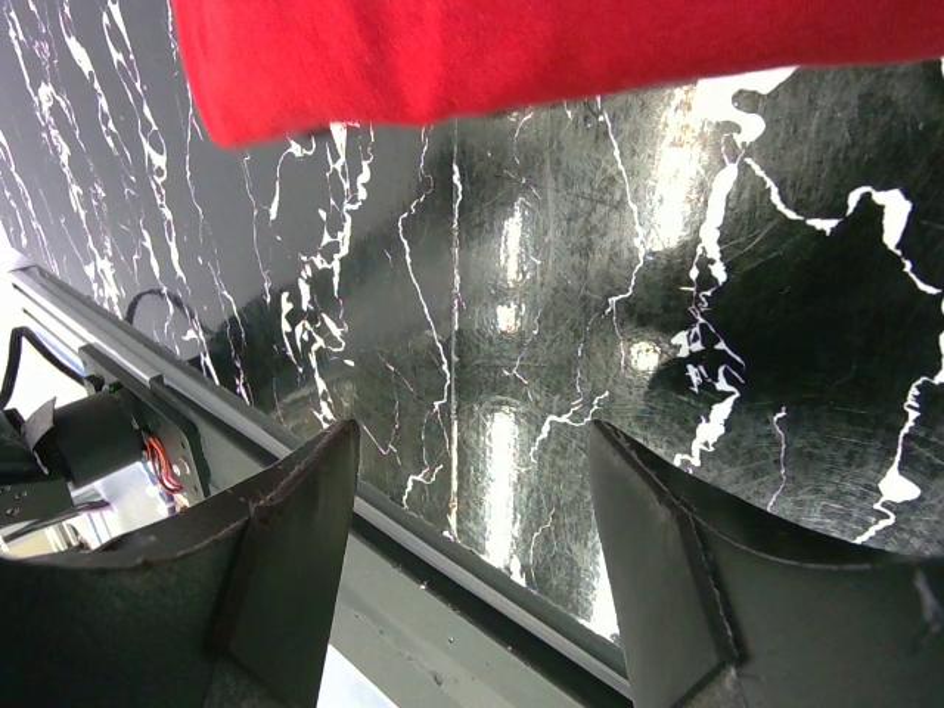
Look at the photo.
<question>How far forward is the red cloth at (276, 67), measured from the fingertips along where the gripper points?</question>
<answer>Around 0.103 m.</answer>
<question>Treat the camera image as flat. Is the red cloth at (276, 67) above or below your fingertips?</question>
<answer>Above.</answer>
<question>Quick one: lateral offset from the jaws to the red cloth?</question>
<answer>0.060 m to the left.</answer>
